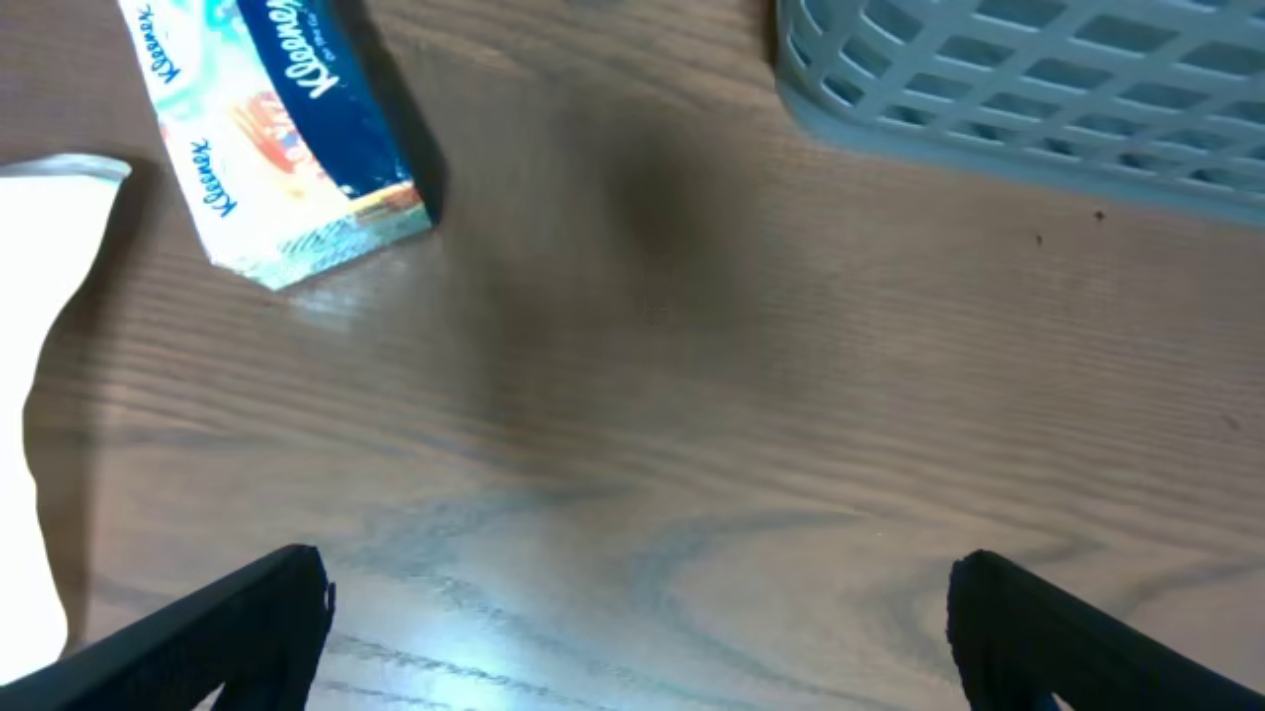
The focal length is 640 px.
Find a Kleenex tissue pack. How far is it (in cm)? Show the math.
Location: (297, 178)
Opposite edges: (171, 156), (362, 79)
Apparent size = sqrt((362 - 171)^2 + (156 - 79)^2) = 206 px
True size ≈ 7.0 cm
Depth = focal length * true size / apparent size = 640 * 7.0 / 206 = 21.7 cm
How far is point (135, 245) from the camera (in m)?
0.266
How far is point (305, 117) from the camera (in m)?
0.227
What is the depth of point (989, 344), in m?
0.304
